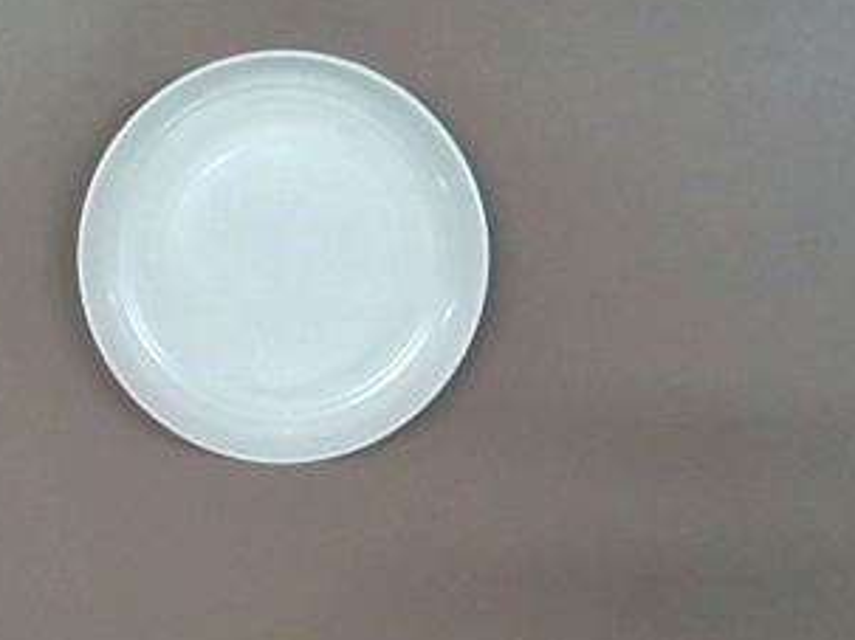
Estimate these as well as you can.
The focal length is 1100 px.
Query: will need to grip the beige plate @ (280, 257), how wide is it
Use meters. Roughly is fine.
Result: 0.20
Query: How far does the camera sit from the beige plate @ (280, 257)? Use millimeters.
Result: 544
